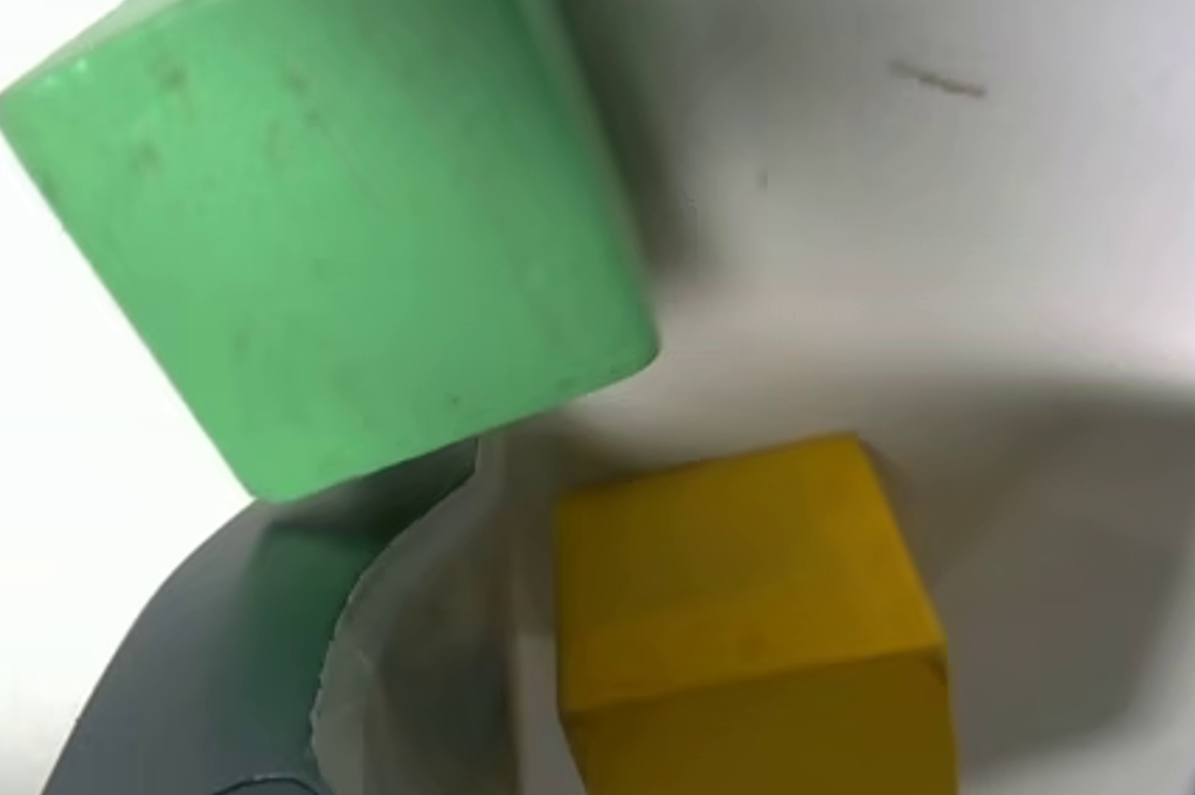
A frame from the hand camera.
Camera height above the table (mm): 121
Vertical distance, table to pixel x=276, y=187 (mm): 39
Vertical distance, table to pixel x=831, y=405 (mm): 0
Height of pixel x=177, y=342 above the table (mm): 39
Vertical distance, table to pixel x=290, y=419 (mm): 39
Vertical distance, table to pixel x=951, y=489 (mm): 0
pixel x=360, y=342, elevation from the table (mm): 39
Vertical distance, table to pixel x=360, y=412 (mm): 40
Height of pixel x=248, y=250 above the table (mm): 39
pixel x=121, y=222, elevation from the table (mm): 38
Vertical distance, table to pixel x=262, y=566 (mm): 47
